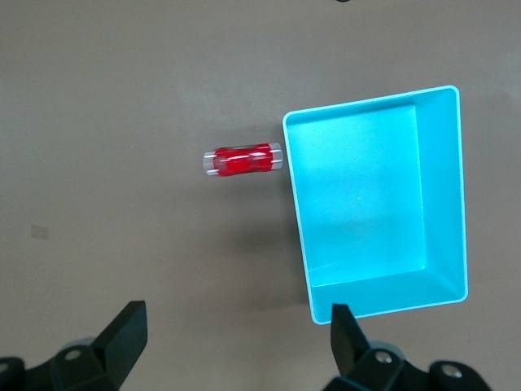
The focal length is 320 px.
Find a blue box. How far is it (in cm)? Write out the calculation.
Pixel: (377, 164)
Opposite edges: (297, 218), (462, 193)
Size in the image = sqrt((462 - 297)^2 + (218 - 193)^2) = 167 px
Actual size: about 25.2 cm
Depth = focal length * actual size / size in the image = 320 * 25.2 / 167 = 48.3 cm
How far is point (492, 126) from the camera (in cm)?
52.9
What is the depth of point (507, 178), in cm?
54.5
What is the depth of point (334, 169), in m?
0.54
